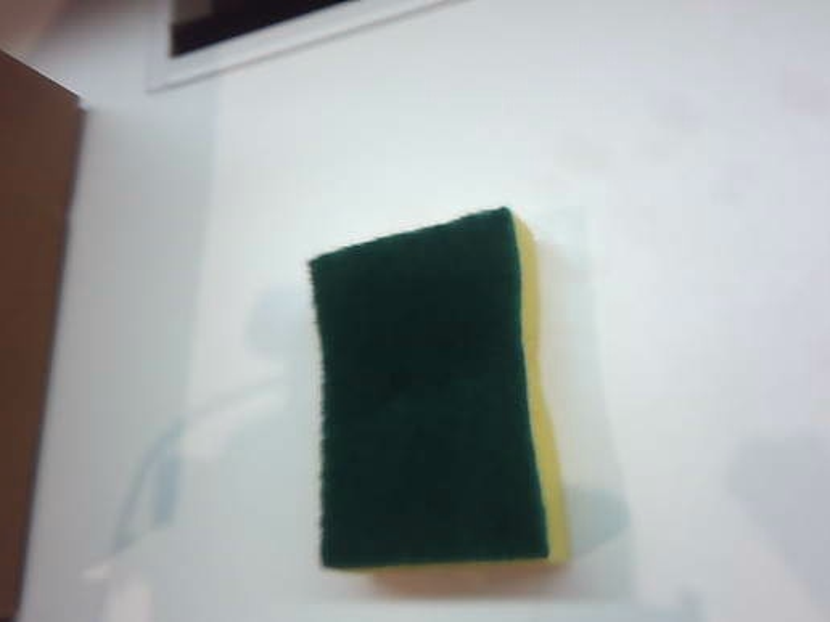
* **est. length of the sponge:** 0.10 m
* **object width the sponge:** 0.07 m
* **depth of the sponge:** 0.22 m
